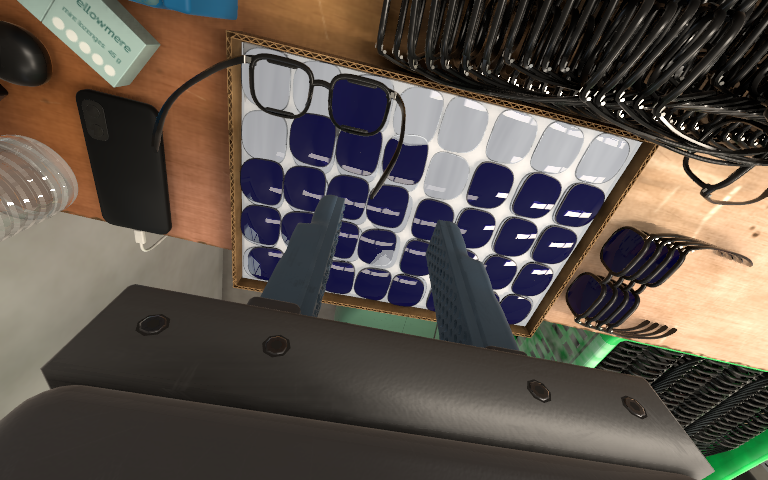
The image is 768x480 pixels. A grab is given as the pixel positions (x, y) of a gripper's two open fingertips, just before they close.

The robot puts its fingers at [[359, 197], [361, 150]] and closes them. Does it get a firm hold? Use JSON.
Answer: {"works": true}

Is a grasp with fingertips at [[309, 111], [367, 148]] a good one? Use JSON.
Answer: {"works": false, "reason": "misses"}

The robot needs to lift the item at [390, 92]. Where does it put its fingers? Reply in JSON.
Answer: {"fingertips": [[359, 147], [410, 182]]}

